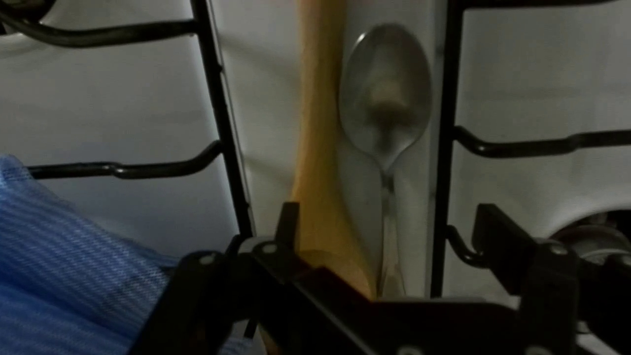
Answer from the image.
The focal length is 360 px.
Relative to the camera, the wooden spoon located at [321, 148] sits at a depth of 0.180 m.
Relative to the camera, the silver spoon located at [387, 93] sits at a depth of 0.171 m.
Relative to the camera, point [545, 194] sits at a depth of 0.211 m.
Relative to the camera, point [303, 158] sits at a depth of 0.183 m.
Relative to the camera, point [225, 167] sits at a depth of 0.205 m.
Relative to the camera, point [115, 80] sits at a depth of 0.192 m.
